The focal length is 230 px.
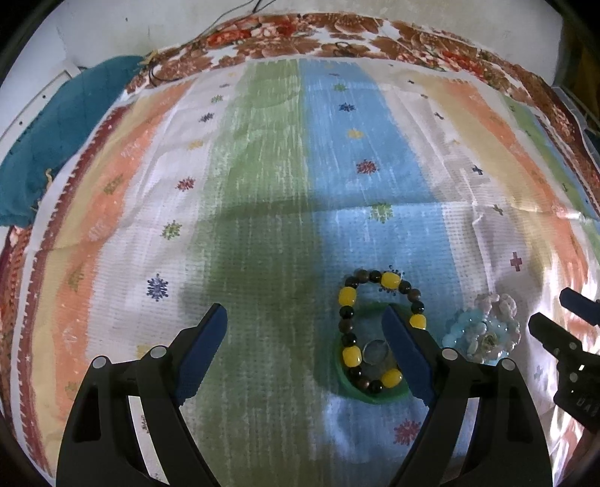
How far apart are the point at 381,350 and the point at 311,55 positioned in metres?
0.54

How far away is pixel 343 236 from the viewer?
177 millimetres

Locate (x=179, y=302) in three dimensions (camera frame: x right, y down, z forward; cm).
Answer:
(-9.6, 4.2, 15.5)

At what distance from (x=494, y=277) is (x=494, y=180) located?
13.1 centimetres

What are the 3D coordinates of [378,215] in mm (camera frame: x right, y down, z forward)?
(62, -26, 182)

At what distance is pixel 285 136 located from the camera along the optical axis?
23.4 cm

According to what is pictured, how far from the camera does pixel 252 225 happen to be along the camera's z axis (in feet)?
0.61

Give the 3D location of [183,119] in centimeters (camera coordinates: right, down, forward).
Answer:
(-17.6, -18.8, 26.7)

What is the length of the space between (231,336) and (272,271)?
0.06 meters

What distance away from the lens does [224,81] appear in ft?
1.04

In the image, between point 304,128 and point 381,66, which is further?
point 381,66

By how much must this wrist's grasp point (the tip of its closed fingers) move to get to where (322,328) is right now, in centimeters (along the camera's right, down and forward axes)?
(1.3, 2.0, 1.8)

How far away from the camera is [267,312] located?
0.15m

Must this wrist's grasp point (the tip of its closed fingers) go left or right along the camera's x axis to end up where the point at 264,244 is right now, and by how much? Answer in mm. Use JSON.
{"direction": "left", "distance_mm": 30}

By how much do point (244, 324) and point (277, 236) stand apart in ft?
0.24

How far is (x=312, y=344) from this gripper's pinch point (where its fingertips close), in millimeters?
33

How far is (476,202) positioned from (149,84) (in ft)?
2.37

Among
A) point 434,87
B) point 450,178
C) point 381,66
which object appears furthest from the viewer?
point 381,66

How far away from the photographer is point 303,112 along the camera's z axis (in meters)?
0.25

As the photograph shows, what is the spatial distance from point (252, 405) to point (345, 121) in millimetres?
293

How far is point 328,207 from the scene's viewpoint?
0.621 feet

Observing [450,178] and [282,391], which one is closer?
[282,391]

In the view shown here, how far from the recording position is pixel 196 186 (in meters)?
0.21

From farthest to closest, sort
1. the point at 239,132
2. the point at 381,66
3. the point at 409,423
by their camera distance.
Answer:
the point at 381,66 > the point at 239,132 > the point at 409,423

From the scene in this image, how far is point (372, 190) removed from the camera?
19.5cm

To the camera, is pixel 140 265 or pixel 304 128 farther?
pixel 304 128

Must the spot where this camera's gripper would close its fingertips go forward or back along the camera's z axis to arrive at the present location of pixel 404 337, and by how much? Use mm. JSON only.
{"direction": "back", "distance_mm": 45}
